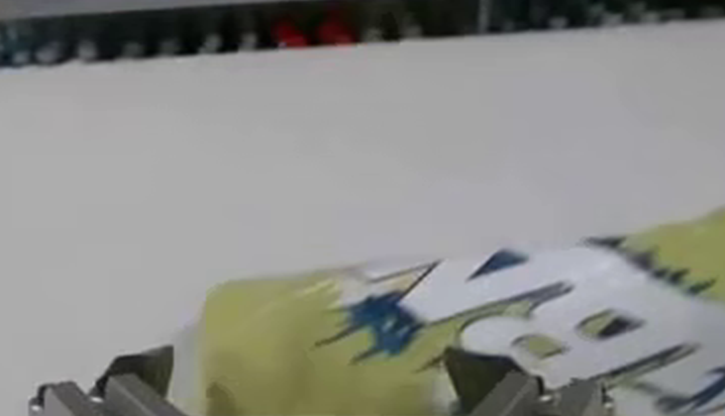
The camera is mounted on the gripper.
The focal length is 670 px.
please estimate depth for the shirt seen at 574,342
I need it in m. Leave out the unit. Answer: 0.275
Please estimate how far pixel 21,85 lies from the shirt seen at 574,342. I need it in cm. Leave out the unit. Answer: 45.2
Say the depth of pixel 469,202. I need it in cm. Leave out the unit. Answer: 38.1
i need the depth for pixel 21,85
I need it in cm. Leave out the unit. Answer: 50.6
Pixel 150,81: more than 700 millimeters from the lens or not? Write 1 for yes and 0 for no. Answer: 0
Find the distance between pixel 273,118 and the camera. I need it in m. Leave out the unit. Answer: 0.463
